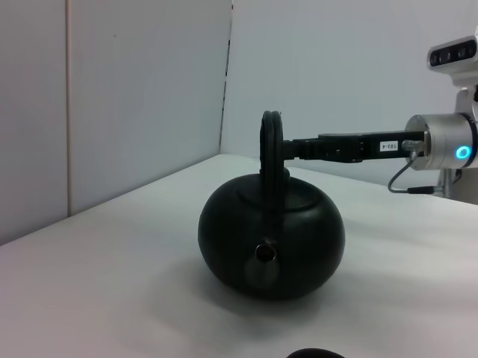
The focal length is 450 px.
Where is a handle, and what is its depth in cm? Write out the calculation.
Location: (271, 128)
Opposite edges: (270, 112), (273, 209)
Span in pixels = √((273 - 270)² + (209 - 112)²) = 97 px
Physical span ≈ 8.2 cm
Distance from the camera = focal length · physical span / span in pixels = 450 · 8.2 / 97 = 38.0 cm
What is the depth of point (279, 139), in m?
0.37
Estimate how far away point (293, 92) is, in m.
0.80
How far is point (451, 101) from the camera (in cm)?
70.8
